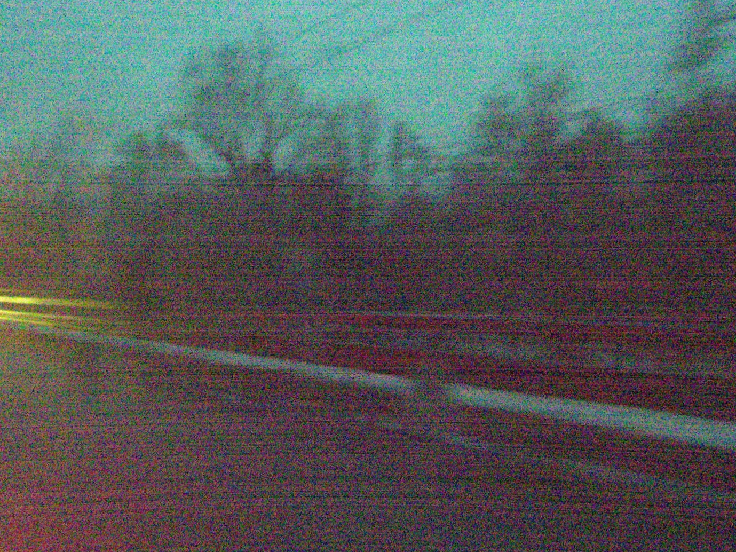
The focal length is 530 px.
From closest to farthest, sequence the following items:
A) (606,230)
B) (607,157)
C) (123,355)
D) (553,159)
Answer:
1. (123,355)
2. (606,230)
3. (553,159)
4. (607,157)

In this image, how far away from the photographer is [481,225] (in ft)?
82.6

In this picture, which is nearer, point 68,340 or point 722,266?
point 68,340

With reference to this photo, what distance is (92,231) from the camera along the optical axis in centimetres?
5079

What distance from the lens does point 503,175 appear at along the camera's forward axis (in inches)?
1612

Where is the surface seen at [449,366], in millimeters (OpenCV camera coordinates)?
(2823, 3074, 18838)

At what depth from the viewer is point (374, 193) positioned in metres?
45.2

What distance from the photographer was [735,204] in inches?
998

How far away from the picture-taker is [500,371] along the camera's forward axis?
18555 millimetres

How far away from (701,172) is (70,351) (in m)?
30.0

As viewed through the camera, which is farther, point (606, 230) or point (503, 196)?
point (503, 196)

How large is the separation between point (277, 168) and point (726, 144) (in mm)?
28866

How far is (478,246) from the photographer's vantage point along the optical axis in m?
25.2

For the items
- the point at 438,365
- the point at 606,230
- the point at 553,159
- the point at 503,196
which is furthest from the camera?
the point at 503,196

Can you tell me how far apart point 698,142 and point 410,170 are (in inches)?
1066

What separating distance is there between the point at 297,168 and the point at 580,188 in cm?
2095

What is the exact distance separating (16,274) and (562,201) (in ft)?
218

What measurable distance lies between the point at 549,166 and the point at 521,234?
904 cm

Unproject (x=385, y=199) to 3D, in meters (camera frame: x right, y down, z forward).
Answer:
(1.47, -6.46, 46.75)

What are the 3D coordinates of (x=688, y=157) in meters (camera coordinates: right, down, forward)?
(15.75, -5.67, 27.13)

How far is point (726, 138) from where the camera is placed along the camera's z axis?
2600cm

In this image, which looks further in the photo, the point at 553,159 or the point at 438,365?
the point at 553,159

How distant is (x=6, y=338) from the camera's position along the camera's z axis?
45.3ft
